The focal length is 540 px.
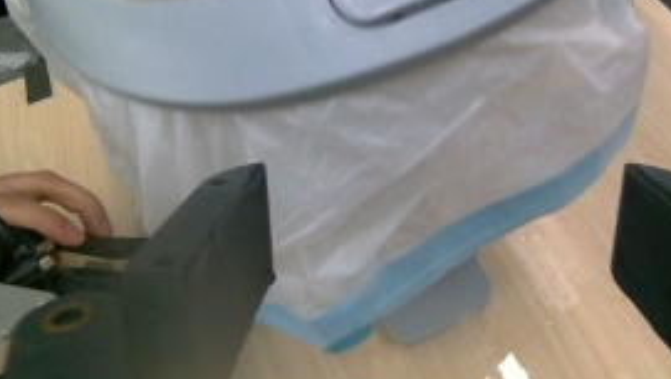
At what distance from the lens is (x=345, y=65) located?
13.0cm

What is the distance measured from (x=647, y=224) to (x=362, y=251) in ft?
0.31

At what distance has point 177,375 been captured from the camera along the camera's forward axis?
0.242 ft

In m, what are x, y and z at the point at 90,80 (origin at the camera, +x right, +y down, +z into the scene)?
(-0.063, -0.029, 0.146)

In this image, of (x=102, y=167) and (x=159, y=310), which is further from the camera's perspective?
(x=102, y=167)

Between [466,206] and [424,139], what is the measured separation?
4.5 centimetres

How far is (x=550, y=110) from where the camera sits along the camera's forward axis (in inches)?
6.32

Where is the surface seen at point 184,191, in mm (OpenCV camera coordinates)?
(-41, 1, 153)

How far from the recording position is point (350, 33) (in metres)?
0.13

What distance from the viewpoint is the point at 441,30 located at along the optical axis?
13.0cm

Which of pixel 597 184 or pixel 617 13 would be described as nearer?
pixel 617 13

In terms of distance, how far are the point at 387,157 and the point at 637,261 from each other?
7.2cm

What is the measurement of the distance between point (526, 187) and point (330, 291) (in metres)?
0.07

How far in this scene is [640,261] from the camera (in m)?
0.09

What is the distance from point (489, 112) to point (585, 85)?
0.110ft

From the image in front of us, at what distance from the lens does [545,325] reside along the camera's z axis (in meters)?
0.33

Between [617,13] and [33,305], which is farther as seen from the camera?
[33,305]

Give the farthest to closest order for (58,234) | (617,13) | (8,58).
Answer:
1. (8,58)
2. (58,234)
3. (617,13)

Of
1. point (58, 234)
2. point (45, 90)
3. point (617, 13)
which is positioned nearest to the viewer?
point (617, 13)

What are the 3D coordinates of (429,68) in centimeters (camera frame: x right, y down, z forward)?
(2.4, -3.1, 13.6)

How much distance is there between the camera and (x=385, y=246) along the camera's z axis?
172mm

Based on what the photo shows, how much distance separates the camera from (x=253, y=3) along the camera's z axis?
13.6cm

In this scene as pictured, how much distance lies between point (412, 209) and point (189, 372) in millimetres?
100
